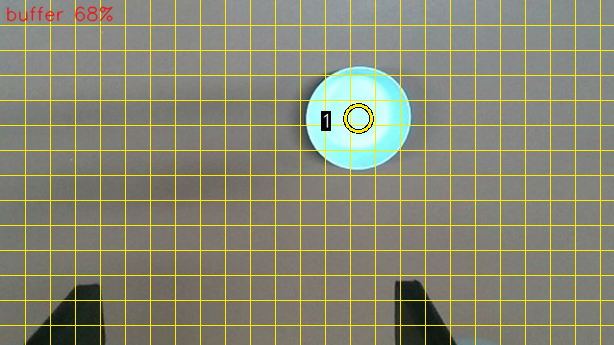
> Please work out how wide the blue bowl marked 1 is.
roughly 12.5 cm
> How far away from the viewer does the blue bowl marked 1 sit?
roughly 60.6 cm
